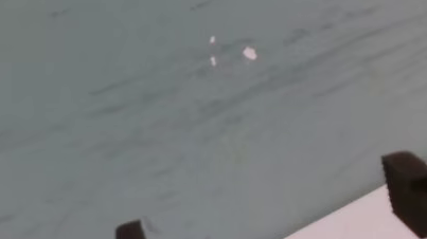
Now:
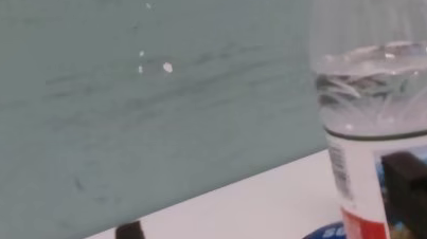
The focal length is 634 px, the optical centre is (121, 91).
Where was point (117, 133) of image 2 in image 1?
[191, 152]
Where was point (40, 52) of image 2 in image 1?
[74, 55]
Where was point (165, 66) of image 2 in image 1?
[246, 52]
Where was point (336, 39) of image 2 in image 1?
out of view
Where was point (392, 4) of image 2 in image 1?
out of view
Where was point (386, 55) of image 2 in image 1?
out of view
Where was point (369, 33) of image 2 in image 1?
out of view
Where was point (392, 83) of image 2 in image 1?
out of view
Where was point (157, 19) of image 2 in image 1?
out of view
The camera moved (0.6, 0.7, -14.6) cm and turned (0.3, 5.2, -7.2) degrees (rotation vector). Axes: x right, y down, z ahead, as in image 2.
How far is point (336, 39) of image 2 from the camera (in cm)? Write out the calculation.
Same point in image 1: out of view, so can't triangulate
Depth by eye ≈ 25.6 cm
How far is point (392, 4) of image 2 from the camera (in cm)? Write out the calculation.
Same point in image 1: out of view, so can't triangulate
Depth by eye ≈ 24.7 cm
